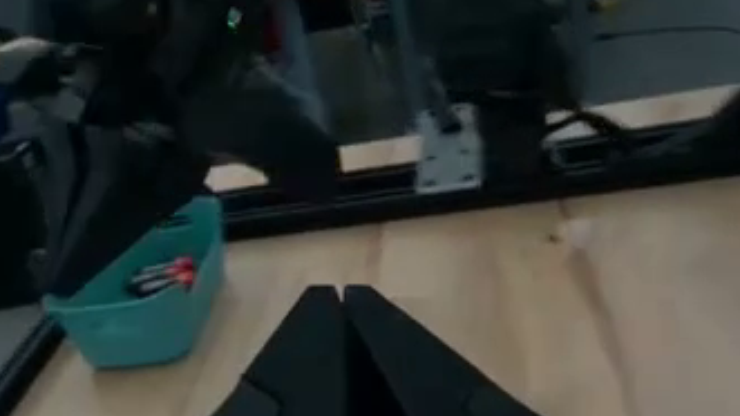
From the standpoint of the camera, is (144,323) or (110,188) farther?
(144,323)

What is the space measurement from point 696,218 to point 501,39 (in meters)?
0.186

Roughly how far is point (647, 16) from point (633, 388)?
3638mm

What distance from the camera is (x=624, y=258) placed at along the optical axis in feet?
1.690

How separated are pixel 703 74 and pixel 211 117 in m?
3.080

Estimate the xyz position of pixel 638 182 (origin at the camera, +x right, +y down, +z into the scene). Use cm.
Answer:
(20.5, -2.0, 59.5)

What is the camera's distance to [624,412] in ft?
1.284

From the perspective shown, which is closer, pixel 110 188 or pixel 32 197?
pixel 110 188

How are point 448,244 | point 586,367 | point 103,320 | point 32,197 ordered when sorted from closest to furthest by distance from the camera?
point 586,367, point 103,320, point 448,244, point 32,197

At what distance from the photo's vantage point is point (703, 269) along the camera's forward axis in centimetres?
49.0

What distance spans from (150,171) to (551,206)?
383 mm

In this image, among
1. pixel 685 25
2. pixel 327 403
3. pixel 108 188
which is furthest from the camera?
pixel 685 25

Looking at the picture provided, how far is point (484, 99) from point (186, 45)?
0.339 metres

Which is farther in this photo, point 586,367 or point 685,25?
point 685,25

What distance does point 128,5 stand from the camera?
0.257 metres

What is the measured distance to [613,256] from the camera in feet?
1.706

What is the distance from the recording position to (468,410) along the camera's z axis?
0.225 ft

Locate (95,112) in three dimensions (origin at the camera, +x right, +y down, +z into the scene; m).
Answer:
(-0.114, -0.039, 0.288)

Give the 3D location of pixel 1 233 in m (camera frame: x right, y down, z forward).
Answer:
(-1.241, 0.088, 2.287)

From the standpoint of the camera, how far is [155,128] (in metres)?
0.284

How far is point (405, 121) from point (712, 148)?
2503mm

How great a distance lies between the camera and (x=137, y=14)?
0.262 m

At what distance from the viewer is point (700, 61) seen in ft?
10.232
